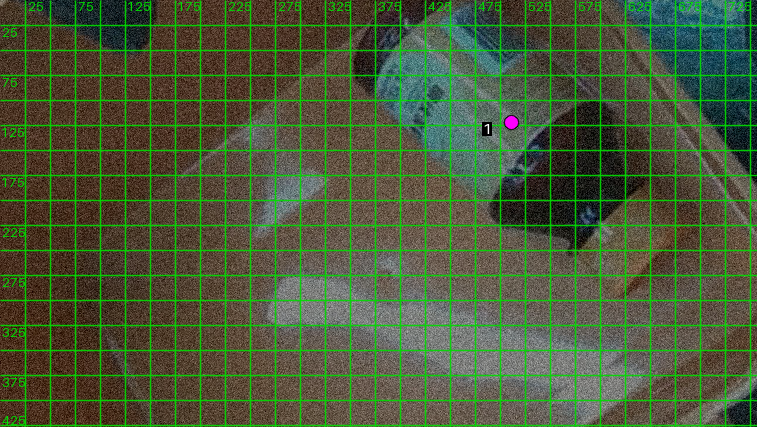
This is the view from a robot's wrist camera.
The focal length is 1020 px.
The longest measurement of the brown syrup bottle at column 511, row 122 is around 101 mm.
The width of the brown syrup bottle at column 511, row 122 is 41 mm.
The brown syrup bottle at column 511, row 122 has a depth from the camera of 263 mm.
